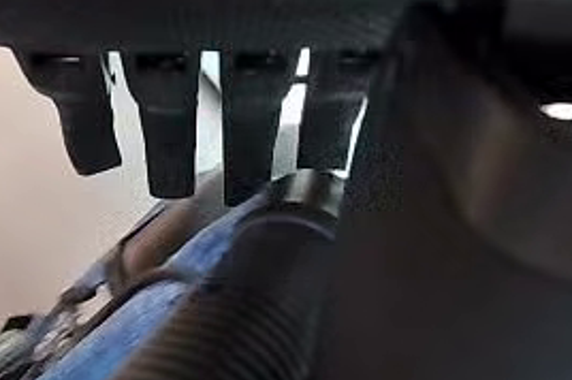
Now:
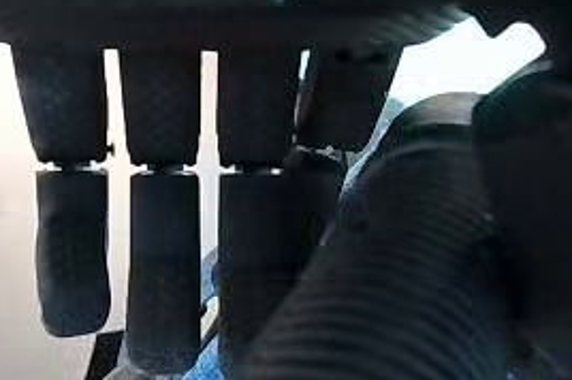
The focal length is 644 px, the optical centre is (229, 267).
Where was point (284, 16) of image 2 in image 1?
on the gripper
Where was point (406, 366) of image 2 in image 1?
on the gripper
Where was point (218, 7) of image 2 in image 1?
on the gripper
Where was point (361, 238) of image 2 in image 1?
on the gripper
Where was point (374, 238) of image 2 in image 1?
on the gripper
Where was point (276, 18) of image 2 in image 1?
on the gripper
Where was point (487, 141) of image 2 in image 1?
on the gripper
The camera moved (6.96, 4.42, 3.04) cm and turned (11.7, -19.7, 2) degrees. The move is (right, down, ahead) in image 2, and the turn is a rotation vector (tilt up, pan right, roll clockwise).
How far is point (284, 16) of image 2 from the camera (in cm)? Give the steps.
Match in image 1: it moves with the camera, so can't triangulate
Depth: about 7.5 cm
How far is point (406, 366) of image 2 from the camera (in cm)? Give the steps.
Match in image 1: it moves with the camera, so can't triangulate
Depth: about 5.6 cm
